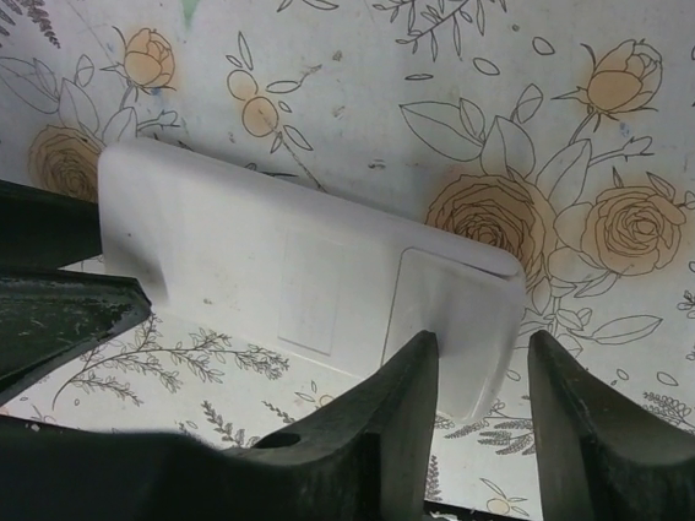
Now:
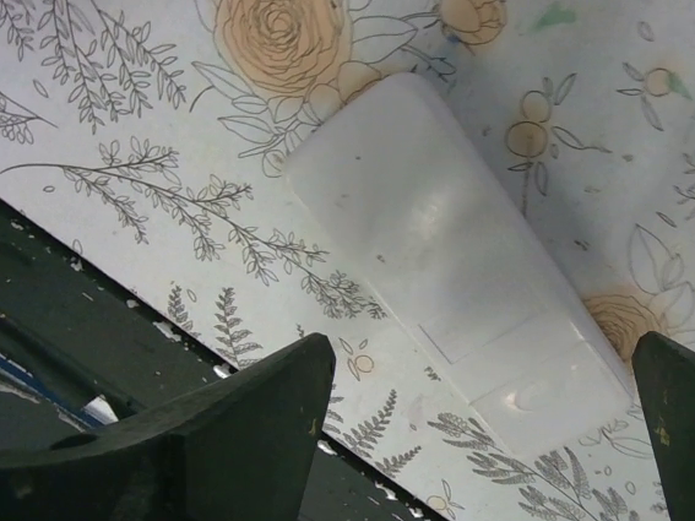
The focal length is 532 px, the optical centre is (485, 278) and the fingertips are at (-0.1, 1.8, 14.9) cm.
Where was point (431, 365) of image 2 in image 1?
[329, 368]
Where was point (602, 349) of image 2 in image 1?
[438, 248]
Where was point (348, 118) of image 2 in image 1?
[103, 210]
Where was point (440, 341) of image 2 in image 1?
[306, 340]
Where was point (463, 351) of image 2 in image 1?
[327, 335]
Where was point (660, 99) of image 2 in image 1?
out of view
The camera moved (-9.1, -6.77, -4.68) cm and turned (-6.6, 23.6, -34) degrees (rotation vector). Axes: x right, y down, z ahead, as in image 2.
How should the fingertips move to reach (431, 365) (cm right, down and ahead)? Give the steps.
In image 1: (329, 368)
Lens distortion: small
Without the rotation = (329, 368) rotated by (6.6, -23.6, 34) degrees = (42, 120)
Shift in x = 42 - 431 = -389 px
Pixels from centre = 42 - 485 = -443 px
Depth = (focal length × move right - pixels from centre × move ahead) / shift = (532 × (-9.1) - (-443) × (-4.68)) / (-389) = (-4841.2 - 2073.24) / (-389) = -6914.44 / (-389) = 17.8 cm
Right of the camera = (x - centre x) × depth / focal length = (431 - 485) × 17.8 / 532 = -1.8 cm
Down from the camera = (y - centre y) × depth / focal length = (365 - 278) × 17.8 / 532 = 2.9 cm
From the fingertips = (right, down, depth) - fingertips = (-1.8, 2.9, 17.8) - (-0.1, 1.8, 14.9) = (-1.7, 1.1, 2.9) cm
Would closing now pinch that exact spot? no
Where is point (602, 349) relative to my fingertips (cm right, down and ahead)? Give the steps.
In image 1: (438, 248)
Lens distortion: small
Without the rotation = (438, 248) rotated by (6.6, -23.6, 34) degrees = (256, 87)
Shift in x = 256 - 602 = -346 px
Pixels from centre = 256 - 485 = -229 px
Depth = (focal length × move right - pixels from centre × move ahead) / shift = (532 × (-9.1) - (-229) × (-4.68)) / (-346) = (-4841.2 - 1071.72) / (-346) = -5912.92 / (-346) = 17.1 cm
Right of the camera = (x - centre x) × depth / focal length = (602 - 485) × 17.1 / 532 = 3.8 cm
Down from the camera = (y - centre y) × depth / focal length = (349 - 278) × 17.1 / 532 = 2.3 cm
From the fingertips = (right, down, depth) - fingertips = (3.8, 2.3, 17.1) - (-0.1, 1.8, 14.9) = (3.9, 0.5, 2.2) cm
Would closing now pinch that exact spot? no
